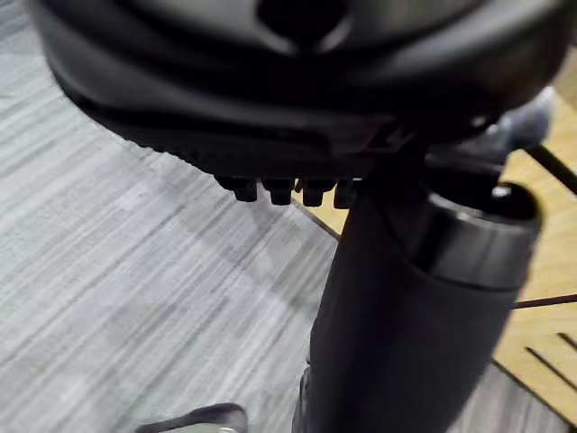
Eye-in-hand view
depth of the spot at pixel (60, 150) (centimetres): 67
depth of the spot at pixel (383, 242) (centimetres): 6
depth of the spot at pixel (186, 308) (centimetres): 61
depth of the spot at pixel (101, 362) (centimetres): 54
